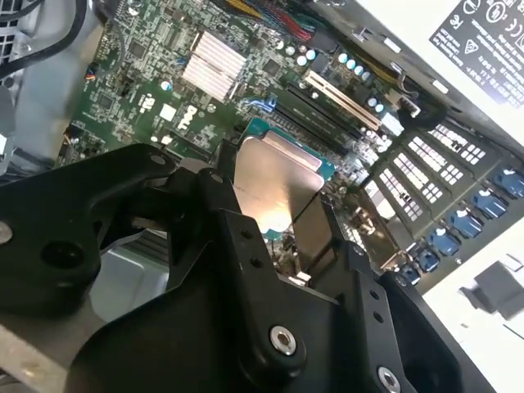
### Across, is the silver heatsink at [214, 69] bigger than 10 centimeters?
No.

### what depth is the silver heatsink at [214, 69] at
About 284 millimeters.

